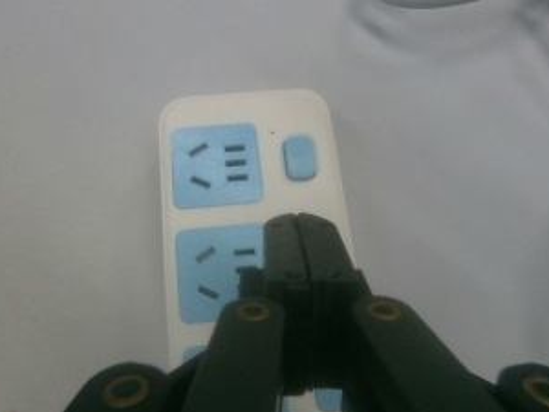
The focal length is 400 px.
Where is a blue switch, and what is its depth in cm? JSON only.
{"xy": [299, 156], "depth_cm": 15.9}
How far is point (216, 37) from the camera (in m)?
0.208
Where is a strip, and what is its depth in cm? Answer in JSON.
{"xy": [240, 110], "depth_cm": 16.4}
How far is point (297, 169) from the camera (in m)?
0.157
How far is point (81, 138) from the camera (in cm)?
18.9
